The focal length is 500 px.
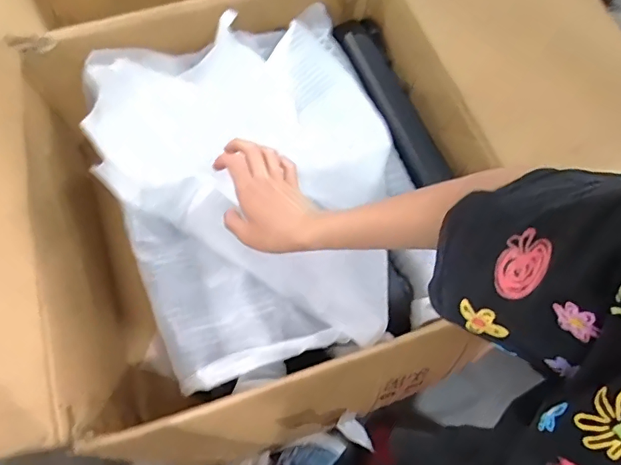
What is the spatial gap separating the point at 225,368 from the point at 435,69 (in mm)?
494

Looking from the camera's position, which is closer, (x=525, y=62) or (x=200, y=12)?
(x=525, y=62)

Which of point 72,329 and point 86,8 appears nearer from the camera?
point 72,329

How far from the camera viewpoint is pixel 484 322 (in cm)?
28.3

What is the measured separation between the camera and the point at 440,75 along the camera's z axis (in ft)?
2.305

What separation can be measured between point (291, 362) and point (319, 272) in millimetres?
118

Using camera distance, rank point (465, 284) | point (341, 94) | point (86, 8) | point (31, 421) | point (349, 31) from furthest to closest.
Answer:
point (86, 8), point (349, 31), point (341, 94), point (31, 421), point (465, 284)

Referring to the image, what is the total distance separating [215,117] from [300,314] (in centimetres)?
29.4

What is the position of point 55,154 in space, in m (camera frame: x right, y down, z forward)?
(-0.372, -0.114, 0.726)

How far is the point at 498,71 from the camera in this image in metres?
0.653

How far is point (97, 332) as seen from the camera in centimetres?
67.3

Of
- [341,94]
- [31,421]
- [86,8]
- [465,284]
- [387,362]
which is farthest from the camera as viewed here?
[86,8]

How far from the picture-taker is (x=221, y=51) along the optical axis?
0.701m

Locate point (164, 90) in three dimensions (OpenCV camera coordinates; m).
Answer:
(-0.194, -0.189, 0.660)

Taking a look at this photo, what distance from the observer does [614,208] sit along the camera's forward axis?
21.9 cm

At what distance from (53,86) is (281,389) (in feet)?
1.836

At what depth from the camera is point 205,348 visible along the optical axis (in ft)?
1.992

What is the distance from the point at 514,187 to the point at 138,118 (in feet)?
1.636

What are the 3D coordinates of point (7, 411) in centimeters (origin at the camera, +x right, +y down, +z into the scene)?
(-28.9, 17.1, 47.6)

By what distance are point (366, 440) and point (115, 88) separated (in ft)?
1.981

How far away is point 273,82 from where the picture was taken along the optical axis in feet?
2.354

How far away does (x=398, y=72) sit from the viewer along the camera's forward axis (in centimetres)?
78.9

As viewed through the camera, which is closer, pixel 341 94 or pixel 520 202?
pixel 520 202
